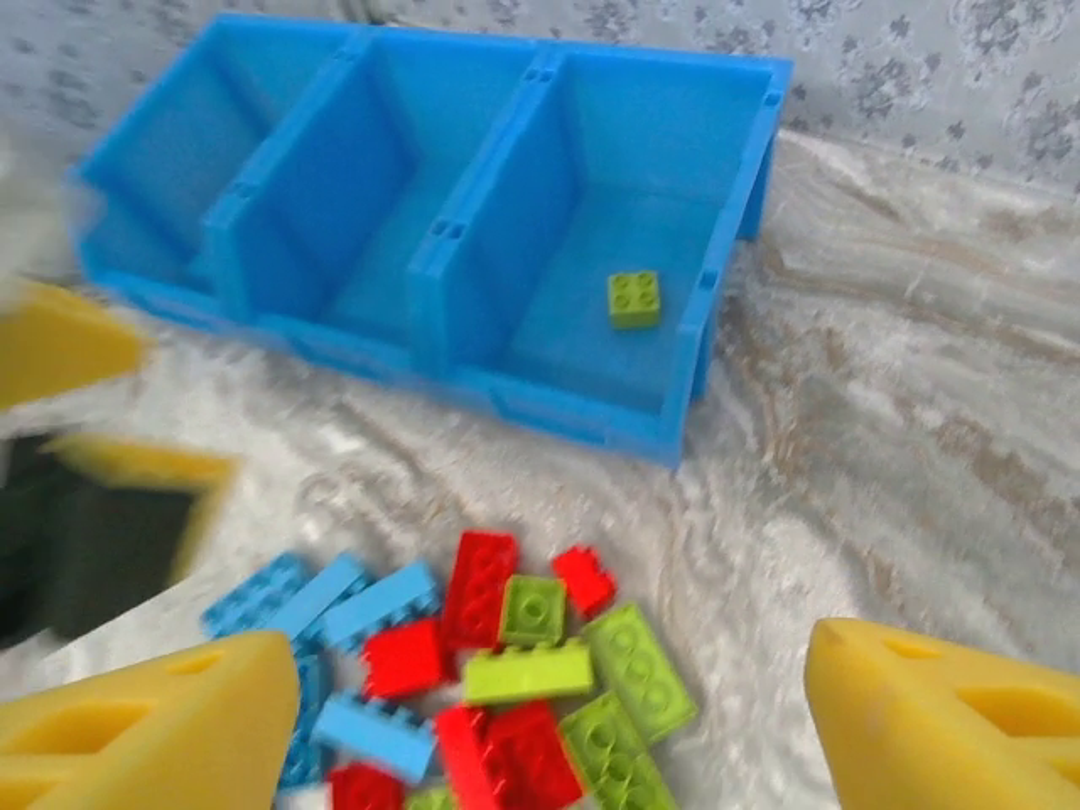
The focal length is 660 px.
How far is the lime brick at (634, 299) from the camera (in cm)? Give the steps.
Actual span ≈ 3.9 cm
Opposite edges: (632, 273), (637, 330)
Apparent span = √((637 - 632)² + (330 - 273)²) = 57 px
Distance = focal length · actual span / apparent span = 660 · 3.9 / 57 = 45.2 cm
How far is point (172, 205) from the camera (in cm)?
53.0
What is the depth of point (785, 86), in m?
0.38
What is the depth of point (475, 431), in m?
0.43
